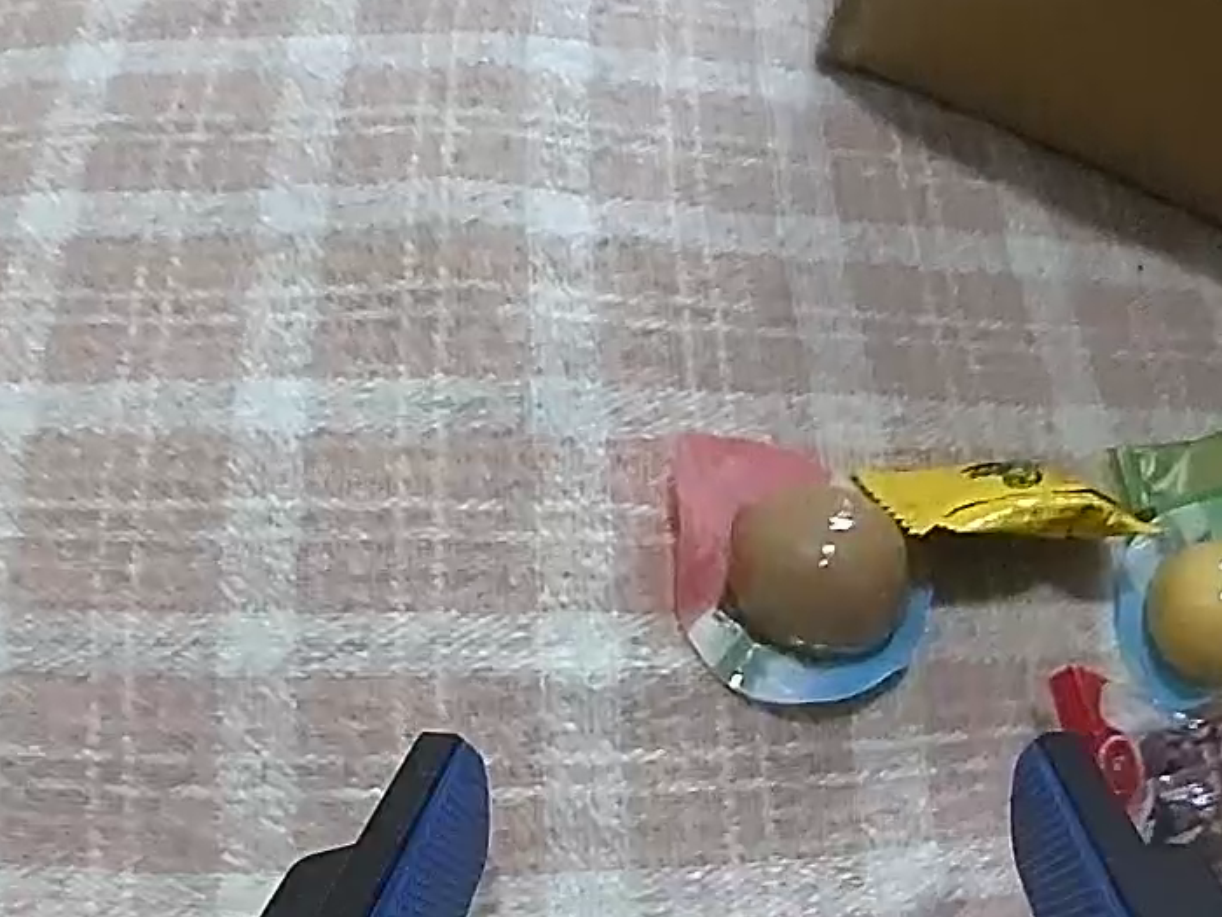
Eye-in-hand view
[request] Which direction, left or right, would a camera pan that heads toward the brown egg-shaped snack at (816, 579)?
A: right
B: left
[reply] A
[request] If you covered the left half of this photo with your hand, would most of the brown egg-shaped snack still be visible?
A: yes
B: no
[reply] A
